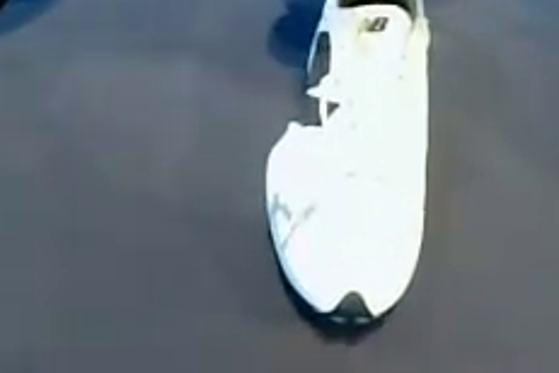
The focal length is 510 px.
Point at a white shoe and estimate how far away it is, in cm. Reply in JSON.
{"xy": [344, 168], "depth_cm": 30.3}
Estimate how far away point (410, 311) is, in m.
0.351
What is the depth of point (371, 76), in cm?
31.5
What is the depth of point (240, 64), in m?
0.416
